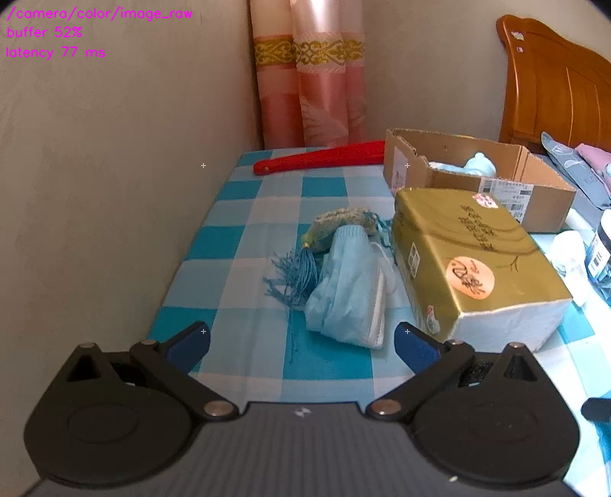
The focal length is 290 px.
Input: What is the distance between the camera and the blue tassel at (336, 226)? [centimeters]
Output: around 21.9 cm
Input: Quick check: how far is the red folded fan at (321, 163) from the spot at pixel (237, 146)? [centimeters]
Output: around 14.9 cm
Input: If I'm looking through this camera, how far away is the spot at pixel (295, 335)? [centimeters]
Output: around 18.8 cm
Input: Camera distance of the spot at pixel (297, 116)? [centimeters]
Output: around 55.2 cm
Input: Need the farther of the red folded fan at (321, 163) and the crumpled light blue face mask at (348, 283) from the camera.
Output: the red folded fan
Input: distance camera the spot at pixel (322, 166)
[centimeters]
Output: around 39.8 cm
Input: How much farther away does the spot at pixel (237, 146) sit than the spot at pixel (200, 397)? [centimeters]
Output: around 37.5 cm
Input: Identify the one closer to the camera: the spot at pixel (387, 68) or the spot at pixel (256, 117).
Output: the spot at pixel (256, 117)
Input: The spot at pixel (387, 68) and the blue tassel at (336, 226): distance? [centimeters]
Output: around 100.1 cm
